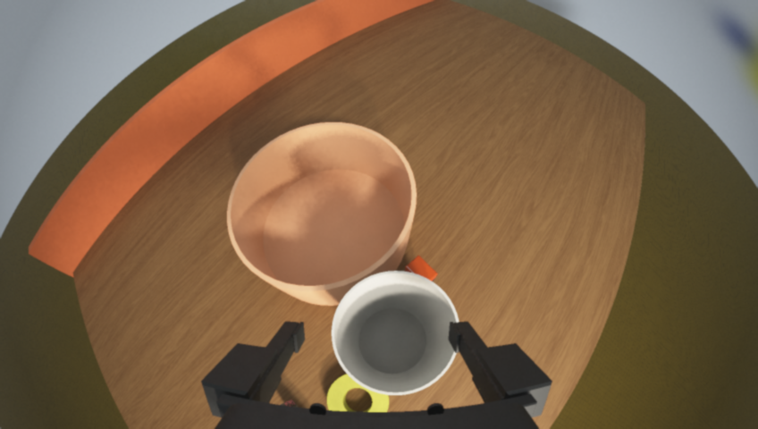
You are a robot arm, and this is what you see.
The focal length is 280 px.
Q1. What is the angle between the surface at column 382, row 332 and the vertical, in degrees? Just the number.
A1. 90

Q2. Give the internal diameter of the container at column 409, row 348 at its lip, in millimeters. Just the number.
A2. 81

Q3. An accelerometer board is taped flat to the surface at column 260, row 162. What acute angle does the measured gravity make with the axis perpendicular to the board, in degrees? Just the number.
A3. 89

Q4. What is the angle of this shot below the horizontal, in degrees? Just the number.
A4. 62

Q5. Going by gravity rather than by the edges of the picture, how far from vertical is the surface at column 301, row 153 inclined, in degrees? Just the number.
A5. 2

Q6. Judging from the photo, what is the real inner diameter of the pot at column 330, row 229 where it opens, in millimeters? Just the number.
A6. 200

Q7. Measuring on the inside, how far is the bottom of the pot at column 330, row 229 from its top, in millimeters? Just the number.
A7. 90

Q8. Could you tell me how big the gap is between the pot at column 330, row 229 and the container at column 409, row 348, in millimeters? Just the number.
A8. 18

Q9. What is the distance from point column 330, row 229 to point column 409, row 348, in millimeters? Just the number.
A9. 182

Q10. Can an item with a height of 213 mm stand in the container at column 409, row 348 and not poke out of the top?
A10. no

